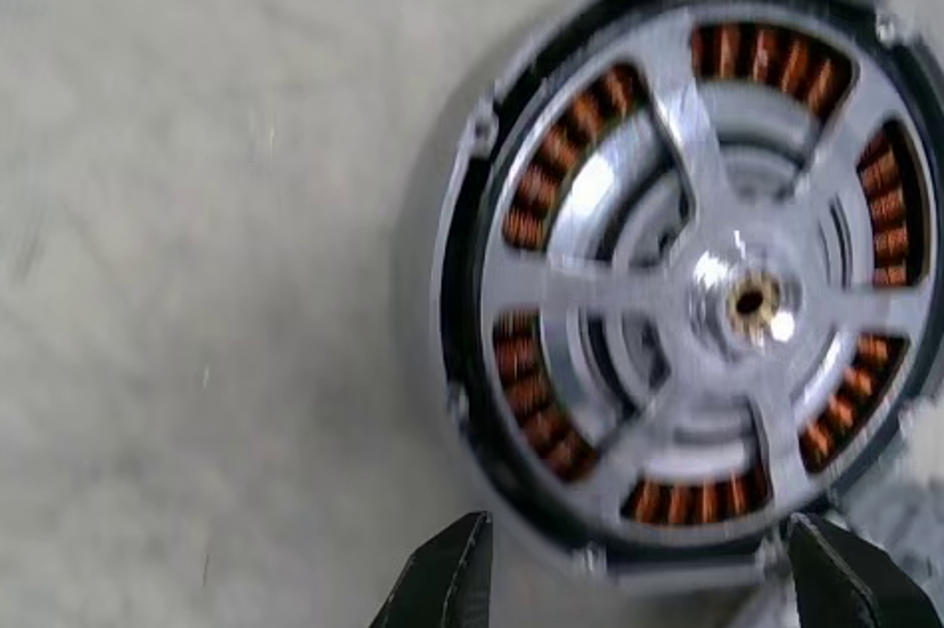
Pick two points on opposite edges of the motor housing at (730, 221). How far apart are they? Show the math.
Actual span ≈ 9.4 cm
Edge pixels: (478, 465), (921, 38)
Span in the image = √((921 - 478)² + (465 - 38)²) = 615 px
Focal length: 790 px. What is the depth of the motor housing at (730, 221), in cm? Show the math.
Depth = focal length × actual span / span in the image = 790 × 9.4 / 615 = 12.1 cm
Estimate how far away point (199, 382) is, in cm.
10.7
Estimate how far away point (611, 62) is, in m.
0.10
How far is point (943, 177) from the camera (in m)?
0.12
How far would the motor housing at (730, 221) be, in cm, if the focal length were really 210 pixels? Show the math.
Depth = focal length × actual span / span in the image = 210 × 9.4 / 615 = 3.2 cm
